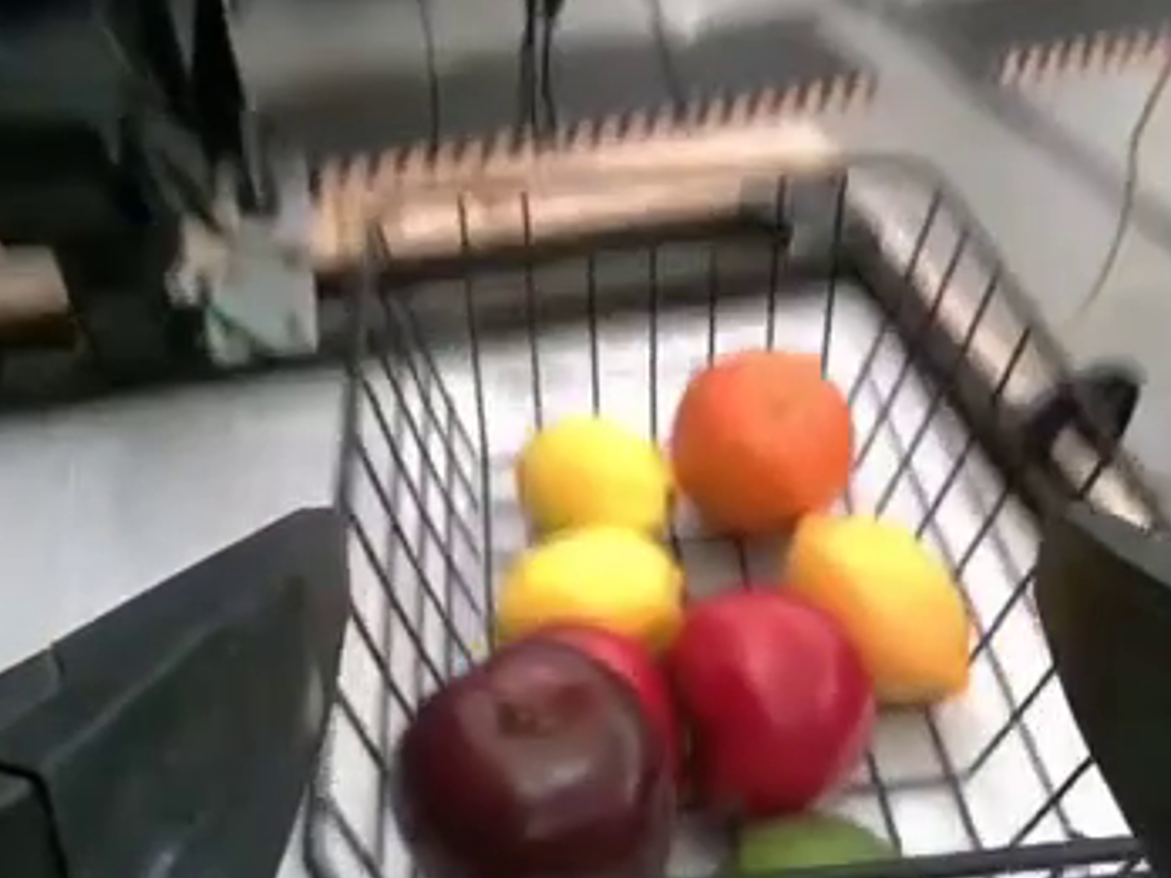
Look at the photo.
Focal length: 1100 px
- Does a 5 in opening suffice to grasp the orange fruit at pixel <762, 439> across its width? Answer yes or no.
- yes
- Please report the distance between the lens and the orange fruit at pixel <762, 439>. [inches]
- 13.4 in
